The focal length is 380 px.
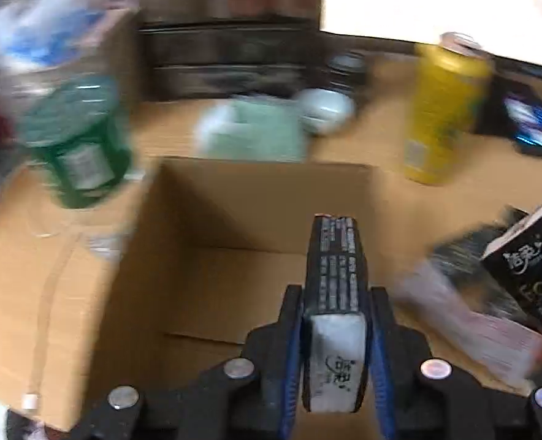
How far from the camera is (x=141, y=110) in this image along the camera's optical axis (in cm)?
50.7

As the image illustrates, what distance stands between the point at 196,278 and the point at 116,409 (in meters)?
0.26

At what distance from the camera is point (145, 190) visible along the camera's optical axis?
0.24 meters

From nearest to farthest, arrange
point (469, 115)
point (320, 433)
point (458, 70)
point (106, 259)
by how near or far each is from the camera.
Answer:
1. point (320, 433)
2. point (458, 70)
3. point (469, 115)
4. point (106, 259)

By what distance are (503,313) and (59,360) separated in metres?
0.39

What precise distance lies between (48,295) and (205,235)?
7.22 inches

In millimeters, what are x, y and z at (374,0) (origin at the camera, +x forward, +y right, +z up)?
(331, 101, 227)

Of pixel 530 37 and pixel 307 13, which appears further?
pixel 307 13

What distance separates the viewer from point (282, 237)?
0.32m

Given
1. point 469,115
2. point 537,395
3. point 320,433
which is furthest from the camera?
point 469,115

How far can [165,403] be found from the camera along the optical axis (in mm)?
76

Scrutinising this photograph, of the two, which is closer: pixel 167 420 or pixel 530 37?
pixel 167 420

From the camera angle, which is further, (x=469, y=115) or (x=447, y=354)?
(x=469, y=115)

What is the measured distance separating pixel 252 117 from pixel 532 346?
0.38m

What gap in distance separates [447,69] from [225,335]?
0.29 metres

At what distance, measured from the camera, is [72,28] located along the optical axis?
358mm

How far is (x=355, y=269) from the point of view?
0.12m

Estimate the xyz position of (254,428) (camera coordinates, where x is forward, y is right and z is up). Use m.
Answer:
(0.071, -0.005, -0.044)

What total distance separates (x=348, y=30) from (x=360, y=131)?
0.13 meters

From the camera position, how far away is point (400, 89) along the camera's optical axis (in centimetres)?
50.8

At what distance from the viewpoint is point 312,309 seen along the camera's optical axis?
0.349 ft

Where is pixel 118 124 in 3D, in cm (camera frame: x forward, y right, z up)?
(26.1, -11.7, 6.9)

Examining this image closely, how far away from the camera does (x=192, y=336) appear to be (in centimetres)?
29.3
